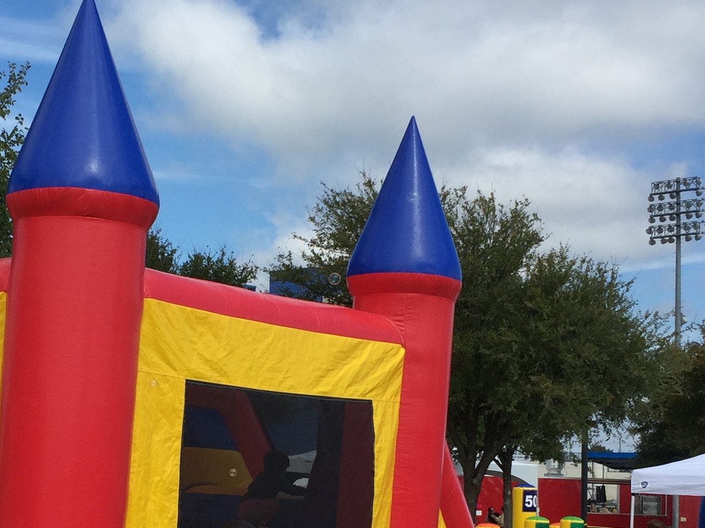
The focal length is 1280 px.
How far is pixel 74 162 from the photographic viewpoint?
5251 mm

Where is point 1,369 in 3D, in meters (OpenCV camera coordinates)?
(-1.51, 0.45, 5.39)

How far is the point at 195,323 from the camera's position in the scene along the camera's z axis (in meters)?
5.85

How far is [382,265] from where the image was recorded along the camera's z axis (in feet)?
24.0

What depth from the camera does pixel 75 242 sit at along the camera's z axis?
17.1 feet

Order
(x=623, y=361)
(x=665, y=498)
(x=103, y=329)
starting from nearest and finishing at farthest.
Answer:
(x=103, y=329) < (x=623, y=361) < (x=665, y=498)

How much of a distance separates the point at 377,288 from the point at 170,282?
6.01 feet

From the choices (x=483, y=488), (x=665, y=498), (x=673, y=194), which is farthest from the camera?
(x=673, y=194)

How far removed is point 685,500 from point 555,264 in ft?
35.9

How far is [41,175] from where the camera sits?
5.25 metres

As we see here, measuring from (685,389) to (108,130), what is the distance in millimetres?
35374

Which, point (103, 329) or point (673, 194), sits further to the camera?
point (673, 194)

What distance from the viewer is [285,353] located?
21.1 feet

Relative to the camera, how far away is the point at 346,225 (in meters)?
29.6

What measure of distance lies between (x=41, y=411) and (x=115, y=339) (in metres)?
0.43

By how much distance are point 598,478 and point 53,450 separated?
44.7 metres

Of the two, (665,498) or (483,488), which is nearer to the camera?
(483,488)

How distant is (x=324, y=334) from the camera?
6.68 m

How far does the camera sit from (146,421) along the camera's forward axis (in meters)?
5.53

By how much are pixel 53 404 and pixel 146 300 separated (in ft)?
2.46

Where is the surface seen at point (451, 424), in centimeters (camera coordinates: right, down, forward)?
(215, 352, 2818)

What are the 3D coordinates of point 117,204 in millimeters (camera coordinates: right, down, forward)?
(-974, -248, 5291)

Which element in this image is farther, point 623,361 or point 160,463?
point 623,361
